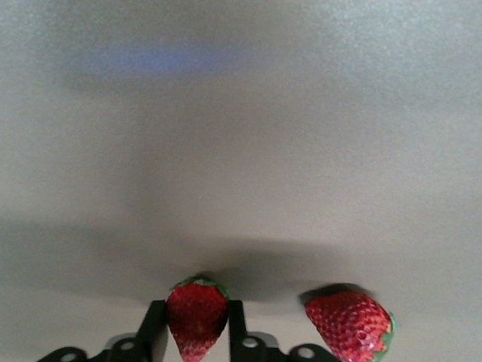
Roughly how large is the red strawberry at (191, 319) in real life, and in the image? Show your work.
Physical size ≈ 3.3 cm
Edge pixels: (178, 348), (211, 281)
Apparent size = √((211 - 178)² + (348 - 281)²) = 75 px
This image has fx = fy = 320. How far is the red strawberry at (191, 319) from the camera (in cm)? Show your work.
Depth = focal length · physical size / apparent size = 320 · 3.3 / 75 = 14.1 cm
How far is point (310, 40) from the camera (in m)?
0.106
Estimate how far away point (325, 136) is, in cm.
12.1
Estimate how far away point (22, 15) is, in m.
0.111
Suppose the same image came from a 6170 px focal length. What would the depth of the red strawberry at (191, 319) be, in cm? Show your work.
Depth = focal length · physical size / apparent size = 6170 · 3.3 / 75 = 271.5 cm
